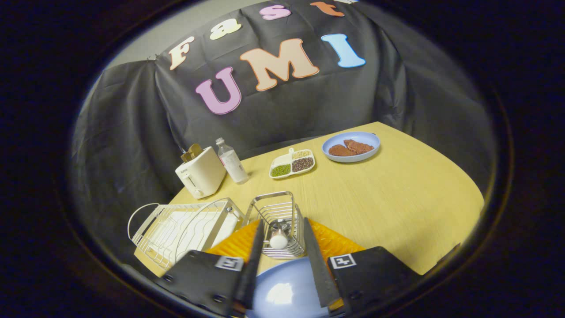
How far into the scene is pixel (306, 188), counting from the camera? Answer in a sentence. Pixel (306, 188) sits about 0.363 m away.
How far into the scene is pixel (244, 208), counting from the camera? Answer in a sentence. Pixel (244, 208) sits about 0.376 m away.
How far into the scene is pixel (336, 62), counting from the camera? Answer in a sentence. Pixel (336, 62) sits about 0.511 m away.
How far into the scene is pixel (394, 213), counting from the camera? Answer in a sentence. Pixel (394, 213) sits about 0.197 m away.
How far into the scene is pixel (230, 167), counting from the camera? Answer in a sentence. Pixel (230, 167) sits about 0.464 m away.
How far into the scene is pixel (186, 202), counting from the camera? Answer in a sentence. Pixel (186, 202) sits about 0.540 m away.
